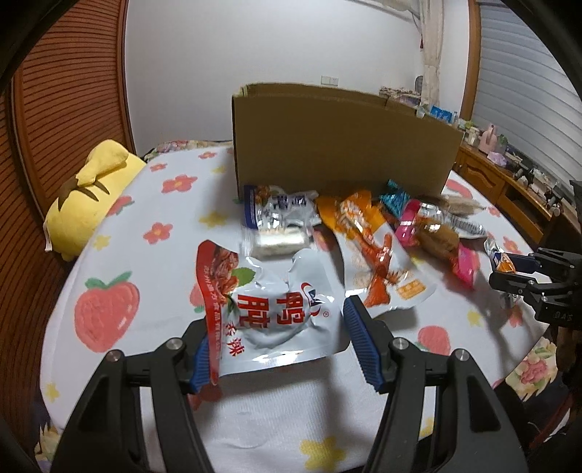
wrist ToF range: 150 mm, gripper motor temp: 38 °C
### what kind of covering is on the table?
It's a white tablecloth with a fruit and flower print.

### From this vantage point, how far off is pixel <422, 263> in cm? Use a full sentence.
The z-distance from the camera to pixel <422, 263> is 19.6 cm.

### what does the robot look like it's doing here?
It seems to be picking up packets, maybe to pack them in the box.

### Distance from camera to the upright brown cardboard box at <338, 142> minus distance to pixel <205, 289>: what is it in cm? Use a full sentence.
The upright brown cardboard box at <338, 142> sits deeper in the scene than pixel <205, 289>, by 12.4 cm.

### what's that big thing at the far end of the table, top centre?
That's a brown cardboard box.

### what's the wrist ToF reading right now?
The wrist ToF reads 150 mm.

